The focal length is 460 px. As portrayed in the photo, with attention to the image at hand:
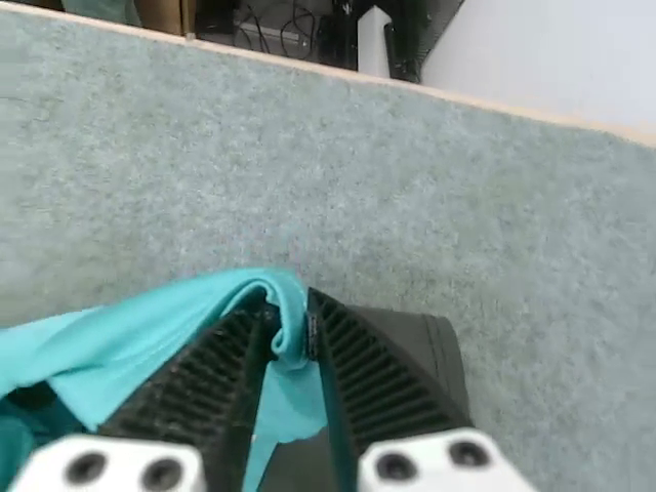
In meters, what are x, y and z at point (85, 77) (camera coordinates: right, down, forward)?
(-0.171, -0.118, 0.338)

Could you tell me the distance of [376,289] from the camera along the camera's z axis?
0.325 metres

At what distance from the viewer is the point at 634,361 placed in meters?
0.347

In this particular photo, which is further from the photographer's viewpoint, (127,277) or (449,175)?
(449,175)

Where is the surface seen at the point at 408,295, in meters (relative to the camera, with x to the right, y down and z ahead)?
(0.061, 0.039, 0.328)

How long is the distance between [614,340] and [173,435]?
36.5 centimetres

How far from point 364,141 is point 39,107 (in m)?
0.233

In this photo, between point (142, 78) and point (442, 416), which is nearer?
point (442, 416)

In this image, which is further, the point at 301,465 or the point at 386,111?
the point at 386,111

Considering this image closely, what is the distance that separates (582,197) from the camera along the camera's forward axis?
0.393 meters

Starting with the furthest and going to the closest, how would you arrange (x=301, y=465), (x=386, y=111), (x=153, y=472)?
(x=386, y=111) > (x=301, y=465) > (x=153, y=472)

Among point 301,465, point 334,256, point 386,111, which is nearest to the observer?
point 301,465

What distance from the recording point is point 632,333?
1.166ft

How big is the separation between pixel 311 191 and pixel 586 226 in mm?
230

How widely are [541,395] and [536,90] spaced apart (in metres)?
0.505

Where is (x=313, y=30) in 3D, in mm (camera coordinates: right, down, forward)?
(-27, -611, 1361)

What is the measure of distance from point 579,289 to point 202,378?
34.4 cm

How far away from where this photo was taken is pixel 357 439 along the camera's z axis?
85 millimetres

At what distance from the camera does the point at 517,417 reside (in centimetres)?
31.3

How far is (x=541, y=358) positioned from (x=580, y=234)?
11.3cm

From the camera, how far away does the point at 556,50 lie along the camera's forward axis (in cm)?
64.4

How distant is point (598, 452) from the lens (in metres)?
0.318

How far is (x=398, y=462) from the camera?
7.6 cm
